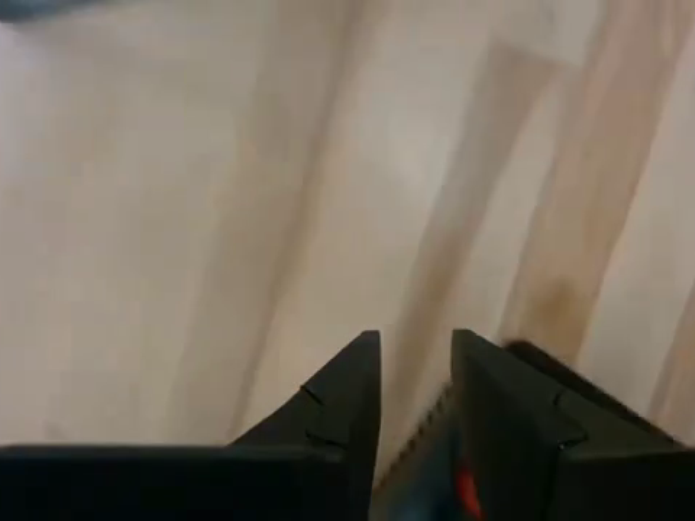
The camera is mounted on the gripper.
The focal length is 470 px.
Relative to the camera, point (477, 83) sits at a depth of 19 cm.
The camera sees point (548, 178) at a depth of 20 cm.
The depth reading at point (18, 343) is 19 cm.
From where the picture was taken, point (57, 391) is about 19 cm away.
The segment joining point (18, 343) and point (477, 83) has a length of 21 cm.
